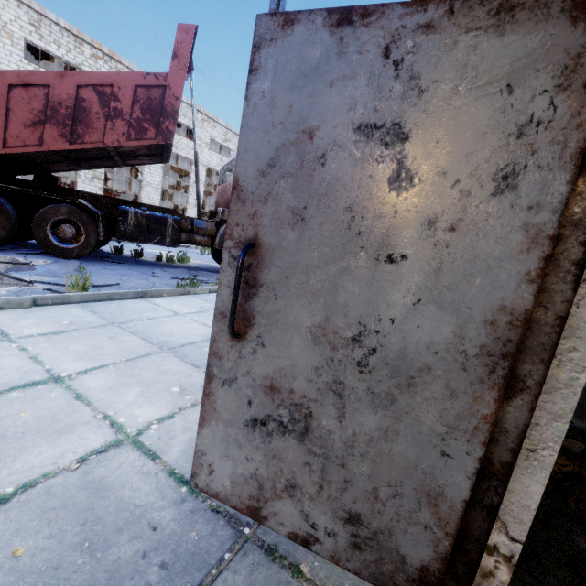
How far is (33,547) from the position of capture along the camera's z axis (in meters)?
1.22

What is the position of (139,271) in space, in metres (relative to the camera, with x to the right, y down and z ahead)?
(-3.86, -0.54, 7.37)

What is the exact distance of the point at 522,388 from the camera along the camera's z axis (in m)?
1.00

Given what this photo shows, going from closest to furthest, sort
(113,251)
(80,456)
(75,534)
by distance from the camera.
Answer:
(75,534) → (80,456) → (113,251)

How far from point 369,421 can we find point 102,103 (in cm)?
835

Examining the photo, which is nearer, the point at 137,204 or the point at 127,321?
the point at 127,321

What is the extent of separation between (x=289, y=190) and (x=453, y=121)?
603 mm

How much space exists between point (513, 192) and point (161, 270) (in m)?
8.06

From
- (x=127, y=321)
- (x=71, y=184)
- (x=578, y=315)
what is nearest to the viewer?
(x=578, y=315)

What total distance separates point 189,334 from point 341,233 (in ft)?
10.6

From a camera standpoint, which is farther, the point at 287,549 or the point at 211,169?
the point at 211,169

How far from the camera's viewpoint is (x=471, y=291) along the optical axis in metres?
0.99

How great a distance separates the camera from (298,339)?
123 cm

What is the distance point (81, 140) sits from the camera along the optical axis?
6.43m

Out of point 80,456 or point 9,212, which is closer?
point 80,456

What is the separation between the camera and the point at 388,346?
111cm

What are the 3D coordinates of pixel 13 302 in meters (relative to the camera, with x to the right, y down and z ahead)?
(-3.42, 0.12, 3.58)

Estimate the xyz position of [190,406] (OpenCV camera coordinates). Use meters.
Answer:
(-0.82, 0.91, 2.35)

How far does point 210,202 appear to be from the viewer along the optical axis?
39094mm

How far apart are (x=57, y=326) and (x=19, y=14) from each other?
74.6 feet

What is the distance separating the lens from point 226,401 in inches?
54.7

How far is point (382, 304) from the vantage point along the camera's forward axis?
1099 millimetres

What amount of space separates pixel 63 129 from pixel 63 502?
25.0ft
